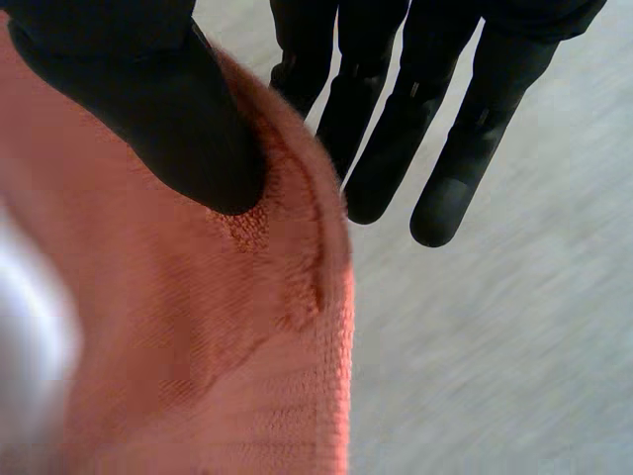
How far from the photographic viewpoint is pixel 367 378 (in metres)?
0.536

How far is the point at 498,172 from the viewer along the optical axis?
0.561 metres

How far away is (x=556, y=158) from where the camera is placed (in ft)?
1.840

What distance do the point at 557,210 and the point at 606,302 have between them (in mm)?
144

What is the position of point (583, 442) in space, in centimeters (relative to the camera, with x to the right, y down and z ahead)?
(36.5, 28.2, 52.2)

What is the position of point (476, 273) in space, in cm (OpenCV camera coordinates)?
(23.0, 5.5, 54.7)

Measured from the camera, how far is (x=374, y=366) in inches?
21.18

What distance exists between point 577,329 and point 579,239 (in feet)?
0.409

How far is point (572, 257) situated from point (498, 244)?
0.344ft

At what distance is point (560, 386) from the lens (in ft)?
1.738

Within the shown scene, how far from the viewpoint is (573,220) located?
552mm

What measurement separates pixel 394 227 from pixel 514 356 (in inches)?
9.60

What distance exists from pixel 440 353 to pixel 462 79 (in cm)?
39.8

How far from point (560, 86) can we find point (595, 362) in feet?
1.307

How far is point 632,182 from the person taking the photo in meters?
0.555

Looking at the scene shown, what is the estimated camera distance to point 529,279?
0.545 meters

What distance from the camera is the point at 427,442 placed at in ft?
1.727

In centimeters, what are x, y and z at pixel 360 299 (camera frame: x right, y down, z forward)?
(6.6, 9.1, 54.7)
